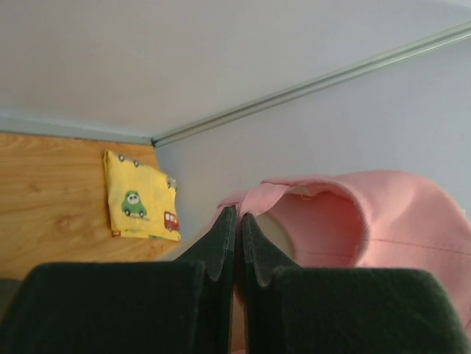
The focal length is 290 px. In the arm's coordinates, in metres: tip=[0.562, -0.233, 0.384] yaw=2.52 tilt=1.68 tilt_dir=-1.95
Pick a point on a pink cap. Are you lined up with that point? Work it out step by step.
Pink cap: pixel (383, 221)
Spot straight below the gripper: (238, 215)
Gap right in the image ≈ 0.048 m
Gap up in the image ≈ 0.014 m, ignoring height (the point only appears below the landing spot because of the viewpoint)
Image right, in the arm's axes = (cos(yaw), sin(yaw)) = (cos(2.52), sin(2.52)) = (-0.813, 0.582)
Image up, in the arm's axes = (-sin(yaw), cos(yaw)) = (-0.582, -0.813)
Move = gap right × image right + gap up × image up = 0.048 × (-0.813, 0.582) + 0.014 × (-0.582, -0.813) = (-0.047, 0.017) m
Goal = tip + move = (0.562, -0.233) + (-0.047, 0.017) = (0.515, -0.216) m
Length of the move = √((-0.047)² + 0.017²) = 0.050 m
Lined up (within 0.02 m)? 0.050 ≥ 0.02, so no
